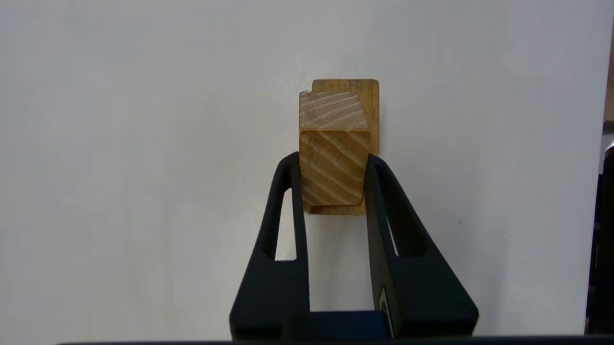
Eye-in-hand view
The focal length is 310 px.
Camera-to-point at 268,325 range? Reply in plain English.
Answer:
The camera depth at the point at 268,325 is 6.5 centimetres.
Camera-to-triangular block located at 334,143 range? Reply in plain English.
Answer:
The camera depth at the triangular block located at 334,143 is 11.4 centimetres.
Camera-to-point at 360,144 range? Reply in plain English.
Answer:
The camera depth at the point at 360,144 is 11.4 centimetres.
